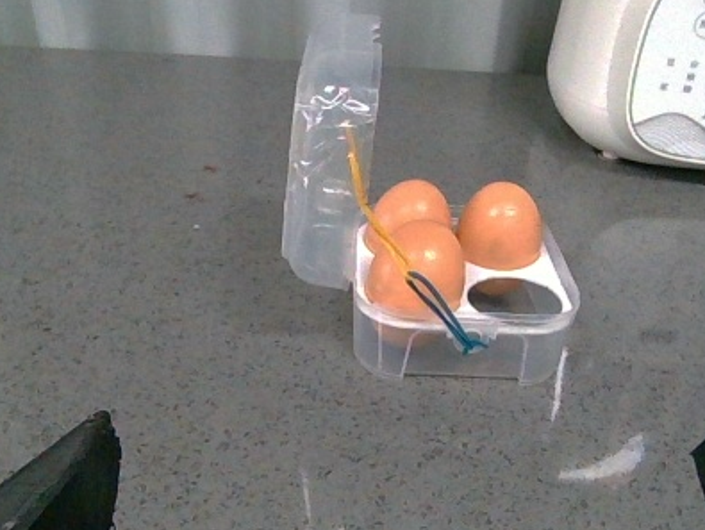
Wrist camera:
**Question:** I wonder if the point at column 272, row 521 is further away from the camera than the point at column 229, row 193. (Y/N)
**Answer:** N

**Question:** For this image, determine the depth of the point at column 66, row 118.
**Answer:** 22.8 inches

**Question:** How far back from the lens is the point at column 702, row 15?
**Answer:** 18.0 inches

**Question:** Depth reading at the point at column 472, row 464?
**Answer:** 10.7 inches

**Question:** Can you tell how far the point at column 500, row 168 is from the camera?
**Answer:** 20.8 inches

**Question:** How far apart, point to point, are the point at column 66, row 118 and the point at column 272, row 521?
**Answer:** 17.5 inches

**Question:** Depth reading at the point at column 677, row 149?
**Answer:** 19.8 inches

